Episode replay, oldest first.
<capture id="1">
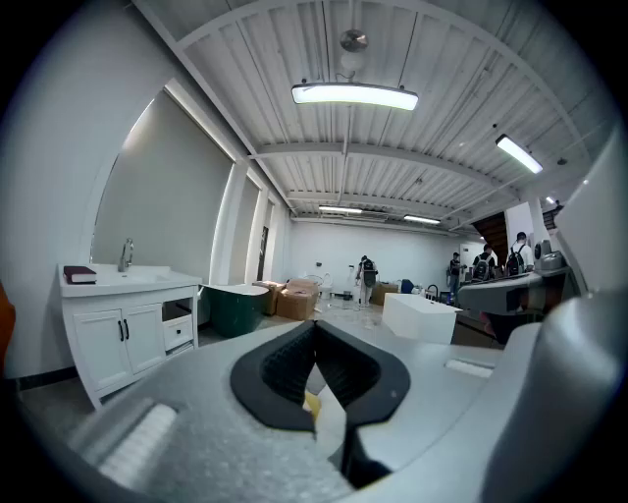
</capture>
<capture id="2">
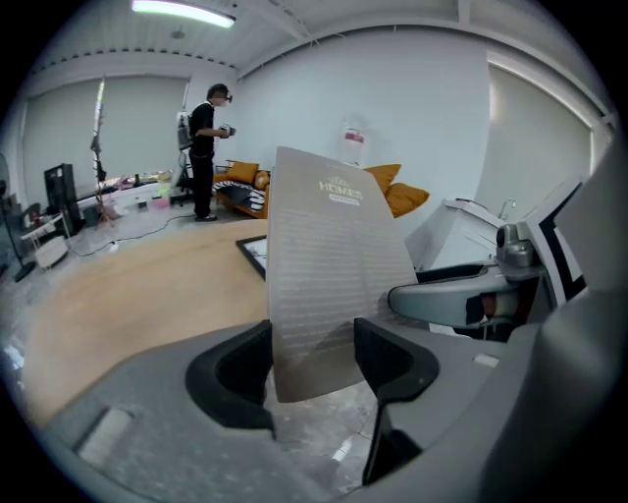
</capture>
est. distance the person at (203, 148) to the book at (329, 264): 205 cm.
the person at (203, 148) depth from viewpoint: 125 cm.
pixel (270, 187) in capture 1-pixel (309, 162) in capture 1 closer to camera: Pixel (309, 162) in capture 1.
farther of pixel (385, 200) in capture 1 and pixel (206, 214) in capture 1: Pixel (385, 200) in capture 1.
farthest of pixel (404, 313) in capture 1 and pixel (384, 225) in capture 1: Pixel (384, 225) in capture 1.
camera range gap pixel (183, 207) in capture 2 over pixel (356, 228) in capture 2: 190 cm.
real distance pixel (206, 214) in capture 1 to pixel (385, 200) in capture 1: 367 cm.
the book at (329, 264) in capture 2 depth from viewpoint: 11 cm.
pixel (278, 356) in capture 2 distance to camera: 8 cm.
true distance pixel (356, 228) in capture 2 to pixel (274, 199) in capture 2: 7 cm.
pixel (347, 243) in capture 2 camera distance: 12 cm.
